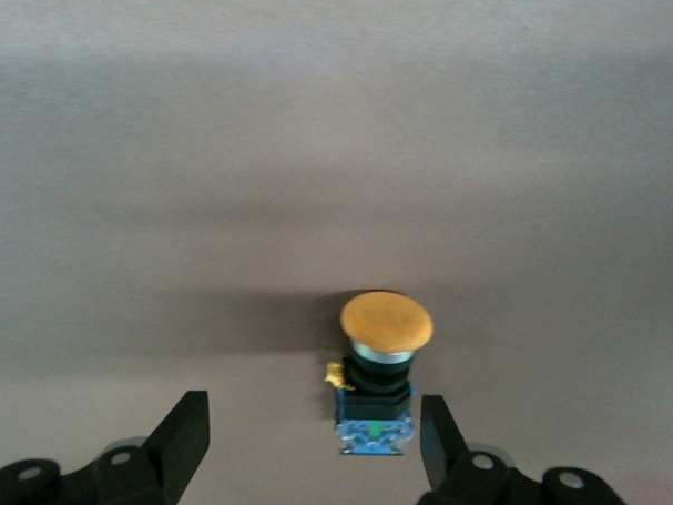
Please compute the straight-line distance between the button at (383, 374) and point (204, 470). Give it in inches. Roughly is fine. The distance is about 5 inches.
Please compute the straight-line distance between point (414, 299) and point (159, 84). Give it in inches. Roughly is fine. The distance is about 5 inches.
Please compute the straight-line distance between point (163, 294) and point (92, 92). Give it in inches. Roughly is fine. The distance is about 3 inches.
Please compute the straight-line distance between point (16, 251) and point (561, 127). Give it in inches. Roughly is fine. The distance is about 9 inches.
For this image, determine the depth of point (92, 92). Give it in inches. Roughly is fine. About 6 inches.
